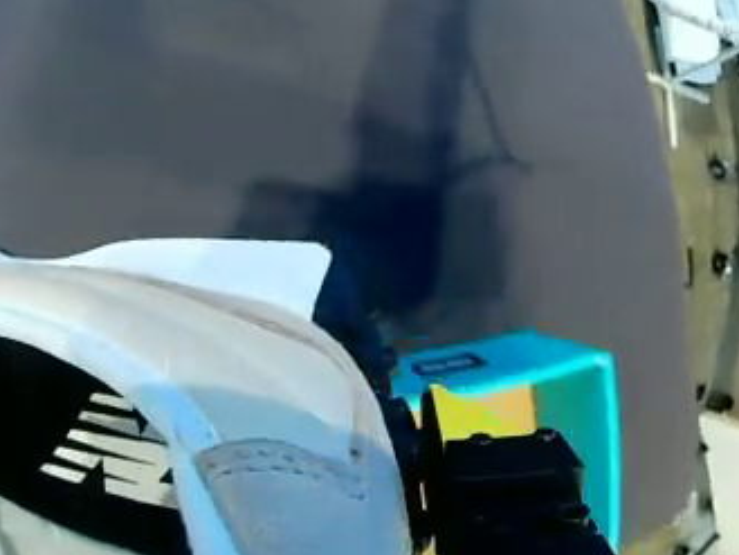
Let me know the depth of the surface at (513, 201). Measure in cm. 46.1
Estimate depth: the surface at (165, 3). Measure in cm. 41.2
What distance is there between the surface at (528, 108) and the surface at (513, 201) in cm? 10.4
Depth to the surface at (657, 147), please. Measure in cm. 48.4
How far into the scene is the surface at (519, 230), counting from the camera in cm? 46.2
